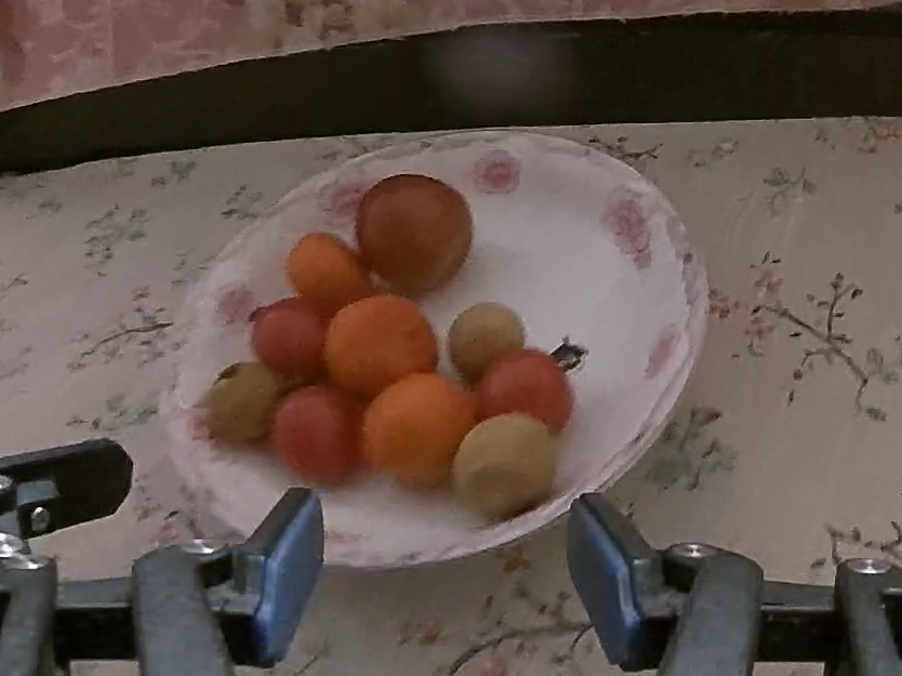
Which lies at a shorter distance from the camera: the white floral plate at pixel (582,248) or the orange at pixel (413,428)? The orange
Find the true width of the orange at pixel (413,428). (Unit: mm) 29 mm
